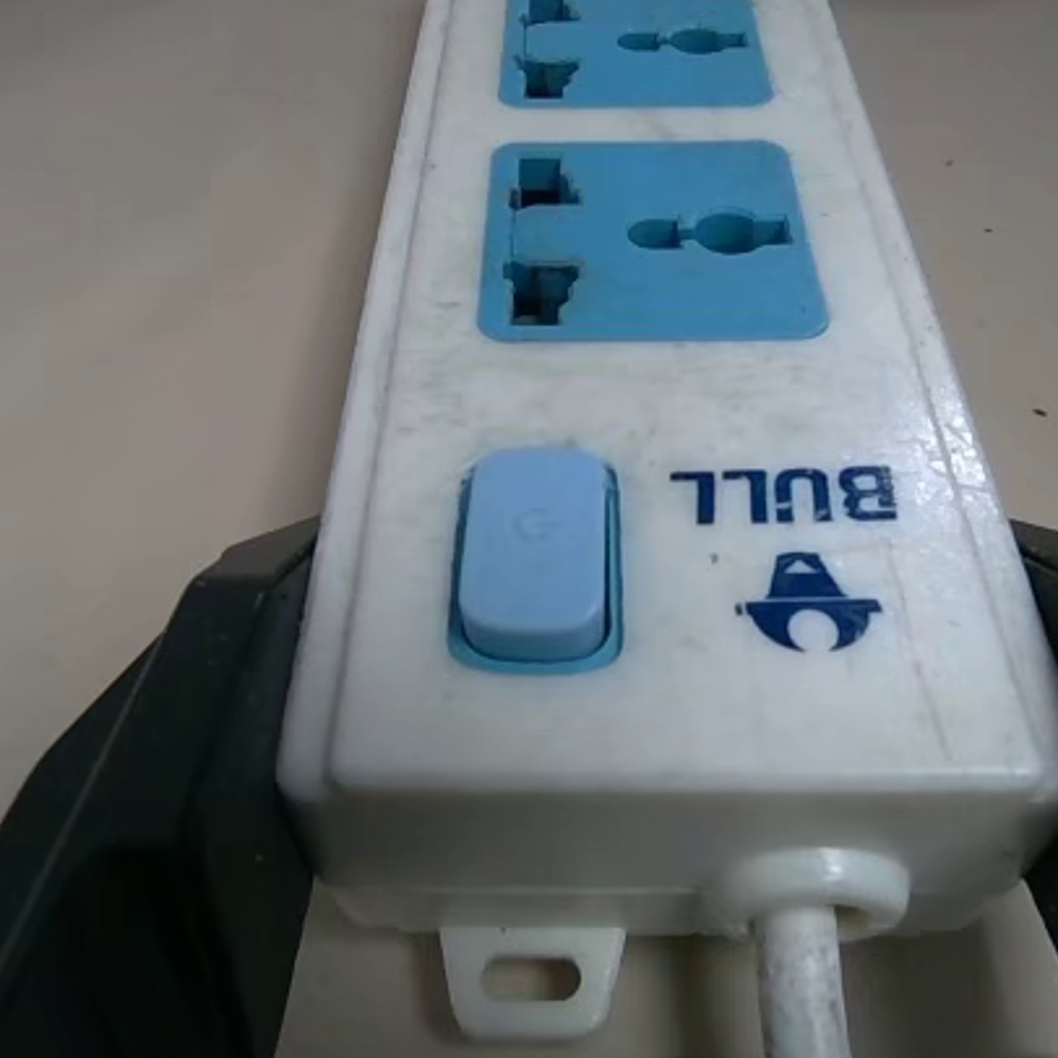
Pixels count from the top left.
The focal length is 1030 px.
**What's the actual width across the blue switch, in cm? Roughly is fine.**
1

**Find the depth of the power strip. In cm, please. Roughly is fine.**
7

